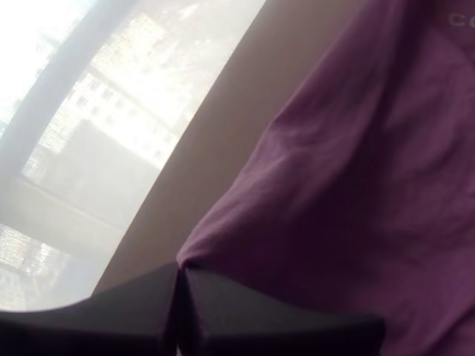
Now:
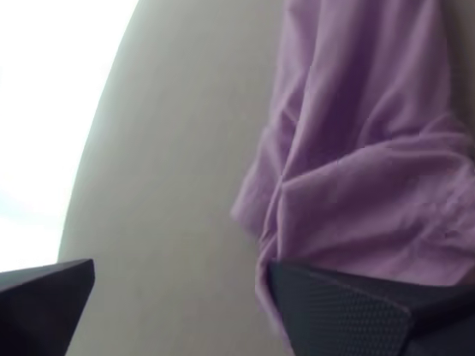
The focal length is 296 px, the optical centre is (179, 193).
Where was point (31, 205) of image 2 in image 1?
[65, 240]
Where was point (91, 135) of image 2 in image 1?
[153, 202]
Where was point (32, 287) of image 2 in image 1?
on the gripper
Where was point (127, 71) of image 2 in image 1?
[212, 144]
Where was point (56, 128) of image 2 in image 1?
[110, 167]
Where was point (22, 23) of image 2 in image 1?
[98, 39]
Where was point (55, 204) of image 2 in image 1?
[91, 245]
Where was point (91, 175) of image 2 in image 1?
[145, 251]
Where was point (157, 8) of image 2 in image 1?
[260, 77]
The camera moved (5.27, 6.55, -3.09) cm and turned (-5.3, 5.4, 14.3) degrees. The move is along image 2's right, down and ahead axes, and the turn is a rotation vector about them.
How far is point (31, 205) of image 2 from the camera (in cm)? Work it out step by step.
In image 1: (65, 240)
Lens distortion: too large to triangulate
Depth by eye: about 48.6 cm
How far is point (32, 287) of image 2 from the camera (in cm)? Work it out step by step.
In image 1: it moves with the camera, so can't triangulate
Depth by eye: about 6.5 cm
